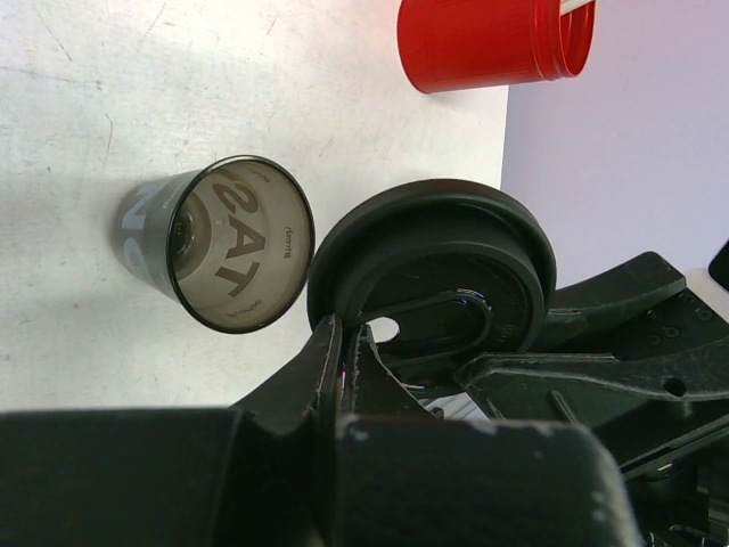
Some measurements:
closer one (point (264, 393), point (710, 409)) - Point (264, 393)
depth at point (432, 147) - 511 millimetres
point (147, 352) vs point (660, 437) nearer - Point (660, 437)
distance from camera to point (412, 277) - 141 millimetres
point (215, 274) depth value - 285 millimetres
